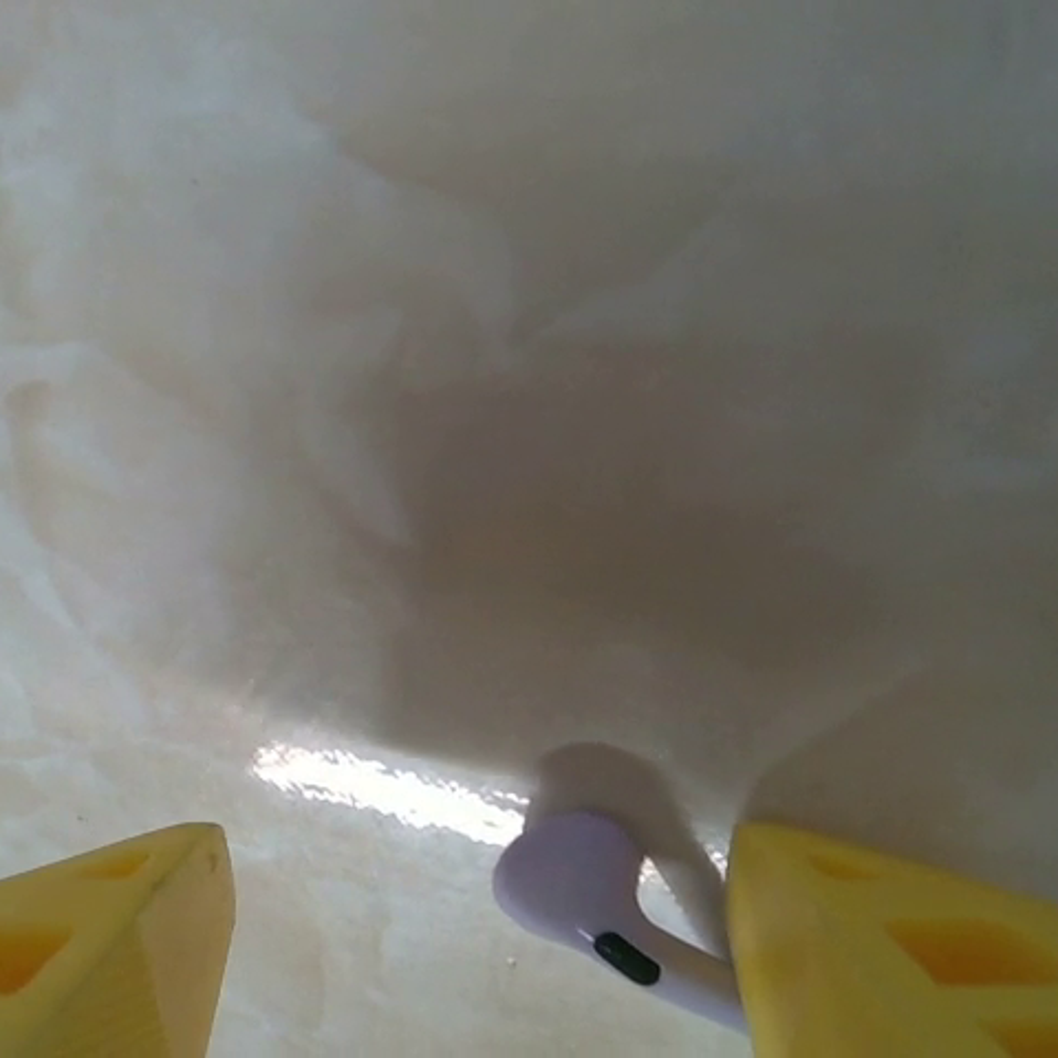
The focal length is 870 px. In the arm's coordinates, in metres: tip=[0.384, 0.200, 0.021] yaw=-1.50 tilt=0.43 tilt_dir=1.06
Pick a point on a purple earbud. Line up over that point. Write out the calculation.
Purple earbud: pixel (569, 876)
Going straight down, the gripper lands at: (493, 845)
Error right in the image ~ 0.009 m
Error up in the image ~ 0.000 m
Image right, in the arm's axes = (cos(yaw), sin(yaw)) = (cos(-1.50), sin(-1.50)) = (0.071, -0.997)
Image up, in the arm's axes = (-sin(yaw), cos(yaw)) = (0.997, 0.071)
Move = error right * image right + error up * image up = 0.009 * (0.071, -0.997) + 0.000 * (0.997, 0.071) = (0.001, -0.009) m
New position = tip + move = (0.384, 0.200) + (0.001, -0.009) = (0.385, 0.191) m
Distance to move = sqrt(0.001**2 + (-0.009)**2) = 0.009 m
Lined up to begin with (within 0.02 m)? 0.009 < 0.02, so yes
